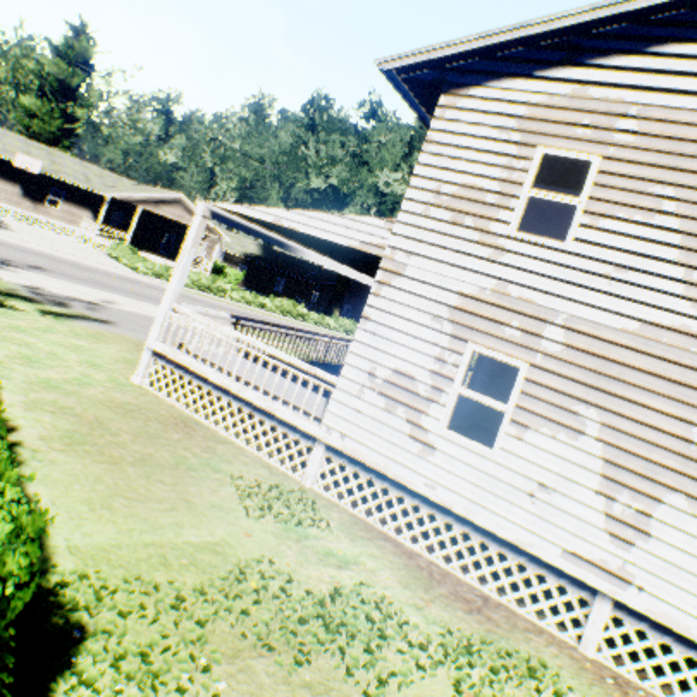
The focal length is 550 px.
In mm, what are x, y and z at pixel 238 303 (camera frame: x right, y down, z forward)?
(-8291, -3574, 41566)

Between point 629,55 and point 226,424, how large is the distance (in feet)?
32.7

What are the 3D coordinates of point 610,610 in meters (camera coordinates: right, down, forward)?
(3.65, 3.57, 8.12)

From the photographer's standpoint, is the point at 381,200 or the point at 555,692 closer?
the point at 555,692

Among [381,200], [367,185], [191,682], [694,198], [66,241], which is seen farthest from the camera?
[381,200]

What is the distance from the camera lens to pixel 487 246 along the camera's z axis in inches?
362

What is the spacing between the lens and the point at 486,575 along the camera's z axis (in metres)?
8.95

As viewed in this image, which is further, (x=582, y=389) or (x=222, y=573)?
(x=582, y=389)

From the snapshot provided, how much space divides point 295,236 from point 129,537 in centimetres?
804

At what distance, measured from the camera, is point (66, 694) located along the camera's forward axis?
14.9 ft

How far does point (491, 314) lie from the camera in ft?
29.8

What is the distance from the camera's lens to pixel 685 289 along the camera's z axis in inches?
306

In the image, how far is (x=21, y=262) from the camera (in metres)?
24.0

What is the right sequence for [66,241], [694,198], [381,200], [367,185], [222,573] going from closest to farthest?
[222,573], [694,198], [66,241], [367,185], [381,200]

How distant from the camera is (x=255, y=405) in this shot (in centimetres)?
1130

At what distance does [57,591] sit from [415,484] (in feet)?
17.9

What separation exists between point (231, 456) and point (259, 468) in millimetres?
569

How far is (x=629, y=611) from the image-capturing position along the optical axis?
801 centimetres

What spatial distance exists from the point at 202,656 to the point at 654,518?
605 cm

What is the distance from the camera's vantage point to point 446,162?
9.68 m

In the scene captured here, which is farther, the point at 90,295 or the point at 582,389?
the point at 90,295

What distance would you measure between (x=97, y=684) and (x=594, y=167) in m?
8.88

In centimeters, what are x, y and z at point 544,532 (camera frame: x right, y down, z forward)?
(290, 266, 849)
